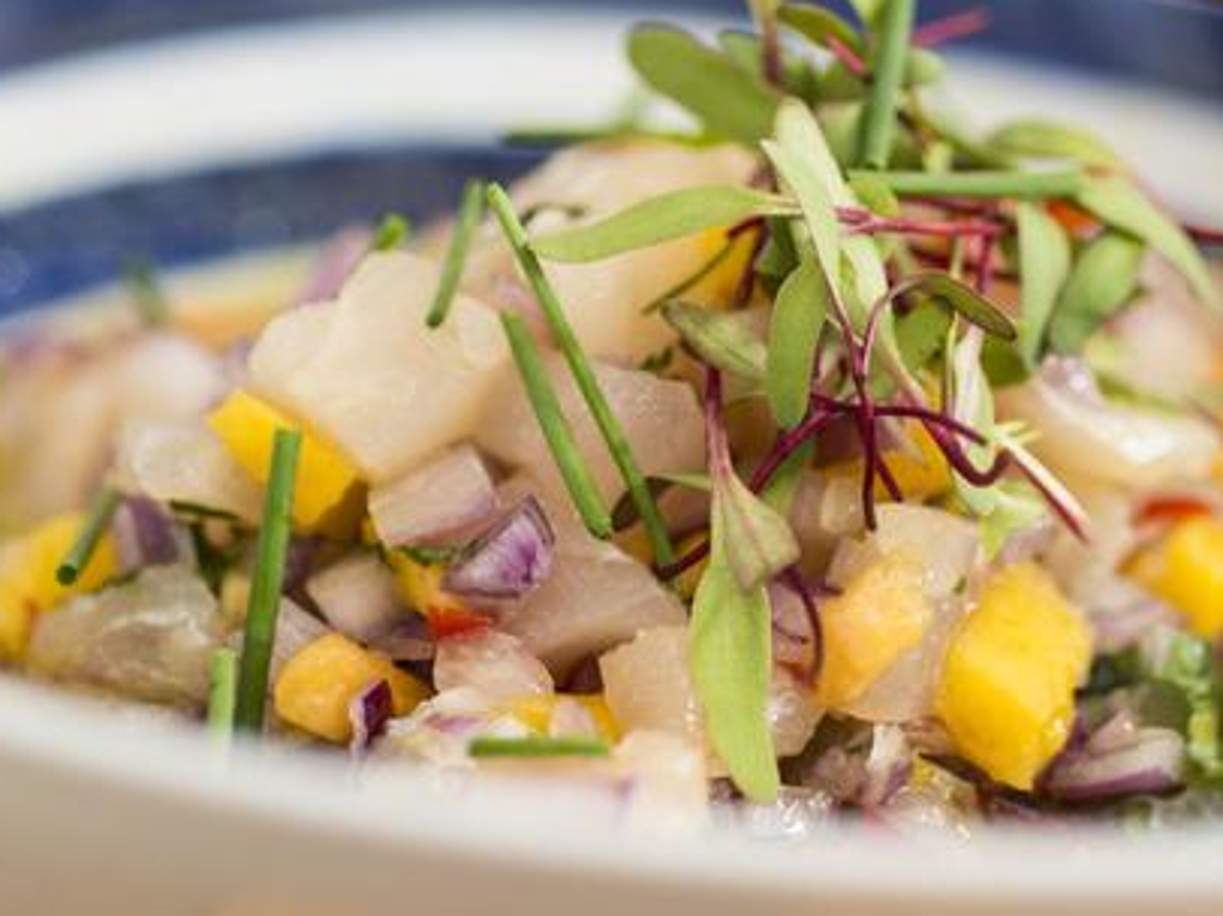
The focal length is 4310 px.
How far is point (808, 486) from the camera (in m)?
0.329
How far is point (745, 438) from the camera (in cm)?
33.1
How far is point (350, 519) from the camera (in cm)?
33.6
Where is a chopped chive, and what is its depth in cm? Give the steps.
Position in the image: (585, 381)
Edges: (492, 188), (676, 567)
Size in the image = sqrt((676 - 492)^2 + (567 - 188)^2) = 421 px
Physical size: about 3.2 cm
Distance from the camera = focal length * physical size / size in the image = 4310 * 3.2 / 421 = 32.8 cm
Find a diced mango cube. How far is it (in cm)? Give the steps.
Position in the image: (1013, 676)
Edges: (995, 778), (1034, 564)
Size in the image = sqrt((1034 - 995)^2 + (778 - 564)^2) = 218 px
Physical size: about 1.6 cm
Distance from the camera = focal length * physical size / size in the image = 4310 * 1.6 / 218 = 31.6 cm
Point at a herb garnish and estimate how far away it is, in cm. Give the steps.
Position in the image: (266, 580)
Edges: (248, 730), (290, 426)
Size in the image = sqrt((290 - 248)^2 + (730 - 426)^2) = 307 px
Physical size: about 2.3 cm
Distance from the camera = focal length * physical size / size in the image = 4310 * 2.3 / 307 = 32.3 cm
